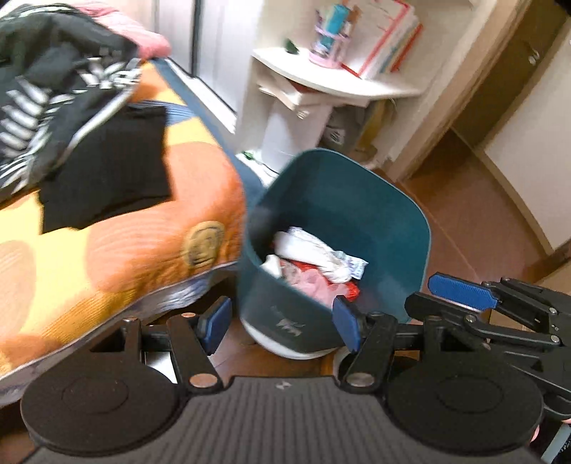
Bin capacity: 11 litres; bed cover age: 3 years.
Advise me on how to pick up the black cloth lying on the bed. Pinch the black cloth at an edge or fold and lift it slowly so it doesn't drag the bedding along.
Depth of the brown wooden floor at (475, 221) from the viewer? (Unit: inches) 44.5in
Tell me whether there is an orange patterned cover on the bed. Yes, the bed has an orange patterned cover on it.
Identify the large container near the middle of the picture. It is a dark teal open-topped bin with a few crumpled items inside.
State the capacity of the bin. 11 litres
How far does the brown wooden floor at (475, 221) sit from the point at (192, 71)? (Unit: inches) 61.6in
